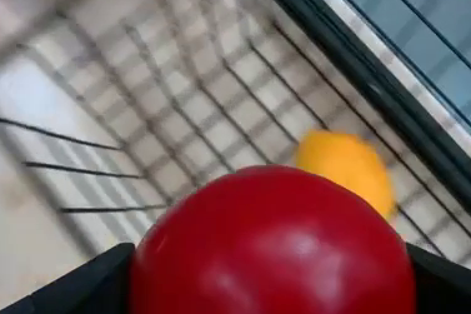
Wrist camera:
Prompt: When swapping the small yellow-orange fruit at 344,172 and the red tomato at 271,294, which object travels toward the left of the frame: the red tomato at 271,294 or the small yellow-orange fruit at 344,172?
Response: the small yellow-orange fruit

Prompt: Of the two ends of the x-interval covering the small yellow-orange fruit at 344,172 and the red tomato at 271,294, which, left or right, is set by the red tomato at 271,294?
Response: left

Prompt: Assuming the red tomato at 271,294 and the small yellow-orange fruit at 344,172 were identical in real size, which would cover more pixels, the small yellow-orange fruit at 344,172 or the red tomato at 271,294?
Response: the red tomato

